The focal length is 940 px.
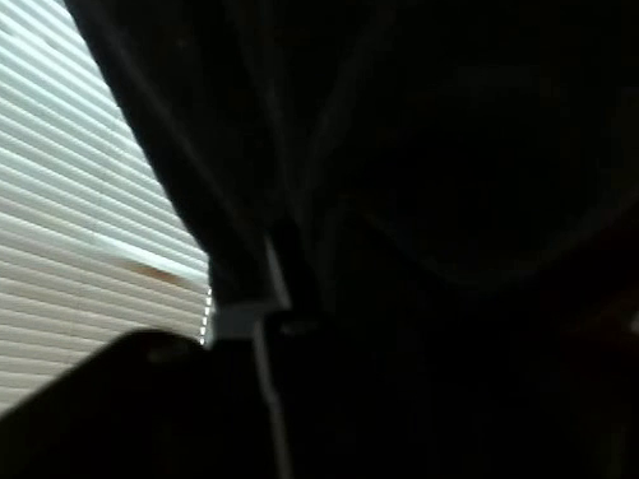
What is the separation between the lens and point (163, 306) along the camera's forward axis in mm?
1562

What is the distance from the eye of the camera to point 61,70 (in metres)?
1.179

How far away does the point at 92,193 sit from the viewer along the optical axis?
129.0 centimetres

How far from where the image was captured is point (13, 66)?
1078 mm

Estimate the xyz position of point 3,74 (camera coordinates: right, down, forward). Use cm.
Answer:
(-37.6, -19.6, 106.4)

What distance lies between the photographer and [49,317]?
123.2 centimetres

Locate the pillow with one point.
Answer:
[420,18]

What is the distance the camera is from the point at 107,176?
132.9cm

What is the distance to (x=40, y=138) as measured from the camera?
1.156m

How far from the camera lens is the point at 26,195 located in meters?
1.143
